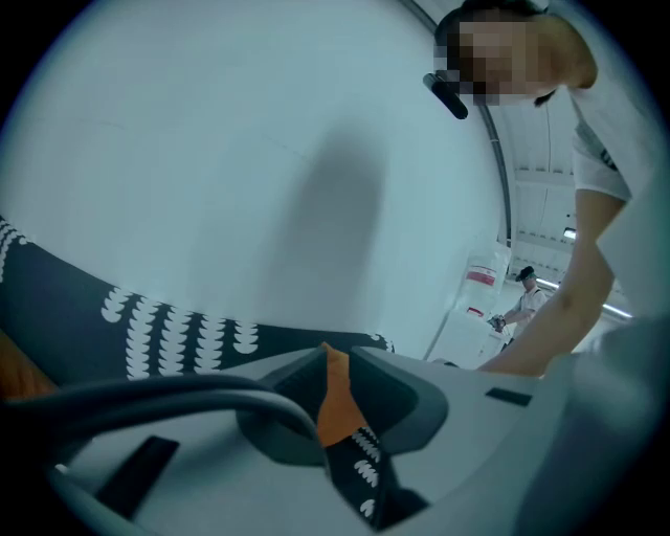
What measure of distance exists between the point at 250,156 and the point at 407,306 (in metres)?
0.652

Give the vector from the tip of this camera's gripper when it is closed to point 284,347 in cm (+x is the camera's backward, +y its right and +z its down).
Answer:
(-19.6, -11.5, 11.5)

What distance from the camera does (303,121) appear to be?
255 millimetres

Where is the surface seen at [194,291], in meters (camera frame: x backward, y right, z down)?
(-0.235, -0.262, 0.044)

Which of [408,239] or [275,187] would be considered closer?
[275,187]

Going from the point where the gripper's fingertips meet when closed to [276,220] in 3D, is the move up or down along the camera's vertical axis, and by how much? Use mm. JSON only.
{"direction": "up", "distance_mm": 144}

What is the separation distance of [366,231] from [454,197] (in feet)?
1.923

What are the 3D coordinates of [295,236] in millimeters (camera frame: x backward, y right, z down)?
(-309, -79, -64)

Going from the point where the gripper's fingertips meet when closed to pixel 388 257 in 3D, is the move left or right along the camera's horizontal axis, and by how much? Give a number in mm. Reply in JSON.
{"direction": "right", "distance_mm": 151}

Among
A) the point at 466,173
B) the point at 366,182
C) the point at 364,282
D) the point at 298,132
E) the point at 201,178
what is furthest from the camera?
the point at 466,173

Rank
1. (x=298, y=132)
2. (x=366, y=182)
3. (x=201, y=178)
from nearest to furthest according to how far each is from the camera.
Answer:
(x=201, y=178), (x=298, y=132), (x=366, y=182)

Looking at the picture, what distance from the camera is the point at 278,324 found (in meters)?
0.334

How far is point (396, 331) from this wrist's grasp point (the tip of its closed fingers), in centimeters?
55.4

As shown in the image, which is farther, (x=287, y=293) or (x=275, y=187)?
(x=287, y=293)

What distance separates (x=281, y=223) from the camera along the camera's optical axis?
28.9 centimetres

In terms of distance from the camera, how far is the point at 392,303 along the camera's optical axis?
0.512m

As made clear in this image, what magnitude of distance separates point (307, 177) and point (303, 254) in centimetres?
16.0

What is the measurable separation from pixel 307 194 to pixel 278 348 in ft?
1.057

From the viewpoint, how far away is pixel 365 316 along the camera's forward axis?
18.21 inches

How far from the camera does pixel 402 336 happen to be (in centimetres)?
61.1

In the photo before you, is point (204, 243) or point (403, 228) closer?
point (204, 243)

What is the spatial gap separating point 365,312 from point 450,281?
61.7 centimetres

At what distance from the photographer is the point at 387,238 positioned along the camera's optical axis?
434 mm

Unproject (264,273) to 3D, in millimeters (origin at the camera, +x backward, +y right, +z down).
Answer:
(-295, -139, 12)

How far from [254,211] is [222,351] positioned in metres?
0.260

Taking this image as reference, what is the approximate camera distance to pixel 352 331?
17.66 inches

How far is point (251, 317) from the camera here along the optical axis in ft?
0.987
